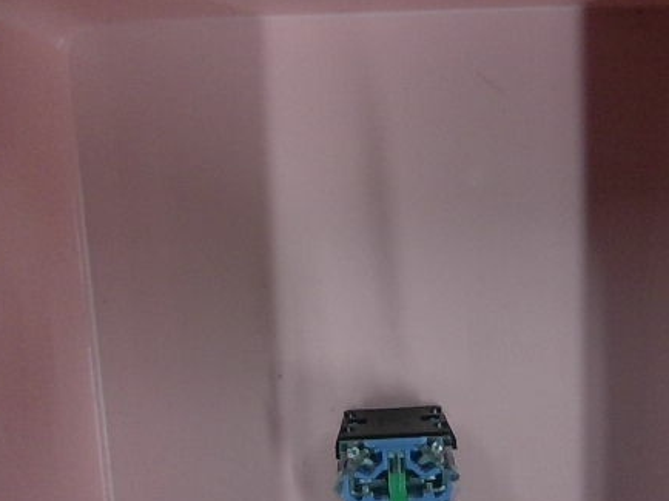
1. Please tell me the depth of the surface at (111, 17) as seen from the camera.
It's roughly 21.8 cm from the lens.
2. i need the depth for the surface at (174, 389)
It's 23.3 cm away.
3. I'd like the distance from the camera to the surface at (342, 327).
22.9 cm or so.
